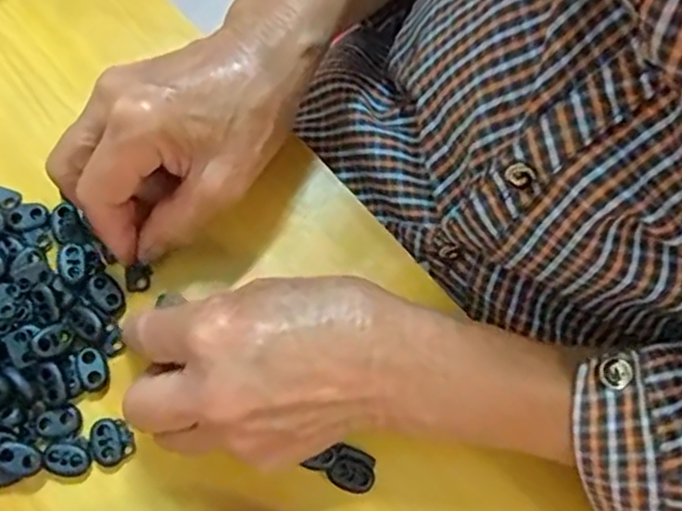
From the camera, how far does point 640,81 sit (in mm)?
271

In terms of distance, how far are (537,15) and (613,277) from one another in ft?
0.371

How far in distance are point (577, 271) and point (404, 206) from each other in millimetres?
96

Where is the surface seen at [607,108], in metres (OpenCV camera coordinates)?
(0.100, -0.056, 0.275)

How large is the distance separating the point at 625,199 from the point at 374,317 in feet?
0.340

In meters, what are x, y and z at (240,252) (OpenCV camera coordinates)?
(-0.052, -0.002, 0.348)

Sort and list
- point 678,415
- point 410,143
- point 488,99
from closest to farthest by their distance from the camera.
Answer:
point 678,415 < point 488,99 < point 410,143

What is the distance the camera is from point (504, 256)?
0.315 meters

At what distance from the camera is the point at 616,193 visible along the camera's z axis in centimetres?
27.0

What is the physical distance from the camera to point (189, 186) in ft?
0.993

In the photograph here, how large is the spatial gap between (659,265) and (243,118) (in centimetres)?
18.0

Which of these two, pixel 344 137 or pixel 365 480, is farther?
pixel 344 137

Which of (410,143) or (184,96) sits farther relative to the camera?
(410,143)

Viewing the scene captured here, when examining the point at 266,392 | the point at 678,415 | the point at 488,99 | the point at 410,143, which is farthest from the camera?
the point at 410,143

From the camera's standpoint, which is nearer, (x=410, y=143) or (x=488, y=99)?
(x=488, y=99)

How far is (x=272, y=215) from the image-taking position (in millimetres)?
352

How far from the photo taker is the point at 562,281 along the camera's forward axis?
0.308m

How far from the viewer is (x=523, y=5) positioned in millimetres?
302

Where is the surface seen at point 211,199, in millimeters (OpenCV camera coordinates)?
(-59, -25, 304)

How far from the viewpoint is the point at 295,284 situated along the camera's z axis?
270 mm

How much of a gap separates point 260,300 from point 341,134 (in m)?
0.159

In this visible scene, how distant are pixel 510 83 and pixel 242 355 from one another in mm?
162

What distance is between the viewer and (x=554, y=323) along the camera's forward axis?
0.346 metres
